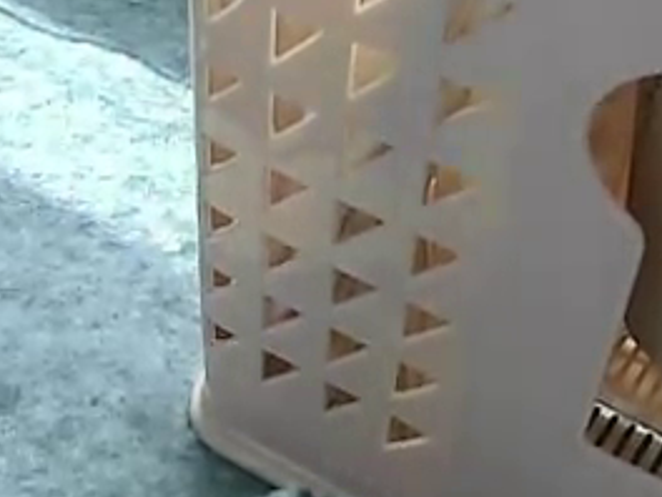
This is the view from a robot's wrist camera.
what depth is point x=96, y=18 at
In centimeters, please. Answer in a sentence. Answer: Along the camera's viewing axis, point x=96, y=18 is 41.2 cm out.
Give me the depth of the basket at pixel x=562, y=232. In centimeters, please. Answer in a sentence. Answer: The basket at pixel x=562, y=232 lies at roughly 17.6 cm from the camera.
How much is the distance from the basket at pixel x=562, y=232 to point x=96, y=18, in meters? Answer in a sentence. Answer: In the real scene, the basket at pixel x=562, y=232 and point x=96, y=18 are separated by 0.276 m, point to point.
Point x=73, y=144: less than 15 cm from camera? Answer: no
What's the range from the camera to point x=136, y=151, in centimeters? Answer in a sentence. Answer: Along the camera's viewing axis, point x=136, y=151 is 35.1 cm out.
